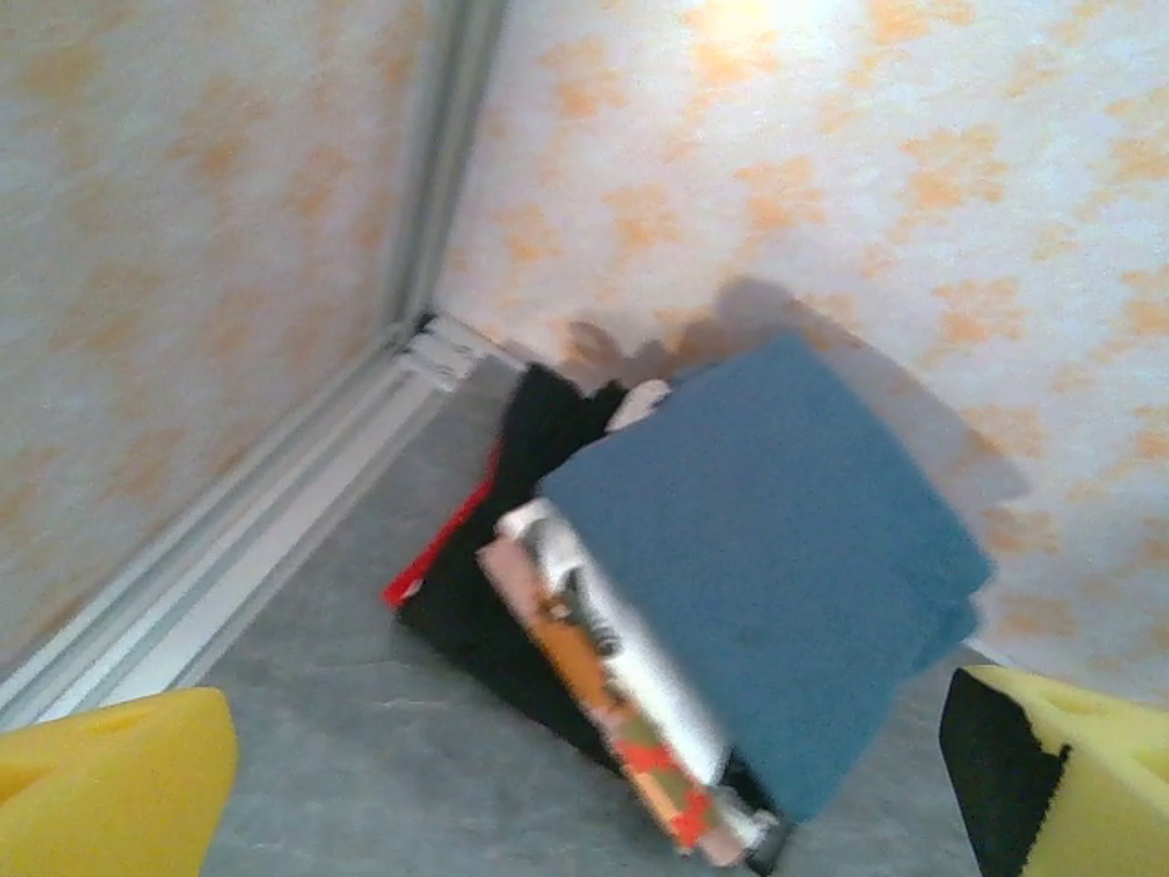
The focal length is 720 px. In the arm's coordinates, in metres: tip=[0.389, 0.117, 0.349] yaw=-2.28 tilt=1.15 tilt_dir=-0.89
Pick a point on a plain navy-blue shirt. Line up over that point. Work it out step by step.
Plain navy-blue shirt: pixel (786, 538)
Going straight down, the gripper lands: below the picture
Gap right in the picture ≈ 0.186 m
Gap up in the picture ≈ 0.164 m
Picture right, in the arm's axes = (cos(yaw), sin(yaw)) = (cos(-2.28), sin(-2.28)) = (-0.651, -0.759)
Picture up, in the arm's axes = (-sin(yaw), cos(yaw)) = (0.759, -0.651)
Move = gap right × picture right + gap up × picture up = 0.186 × (-0.651, -0.759) + 0.164 × (0.759, -0.651) = (0.003, -0.248) m
Goal = tip + move = (0.389, 0.117) + (0.003, -0.248) = (0.392, -0.131) m
Distance to move = √(0.003² + (-0.248)²) = 0.248 m
Lined up to begin with (within 0.02 m)? 0.248 ≥ 0.02, so no
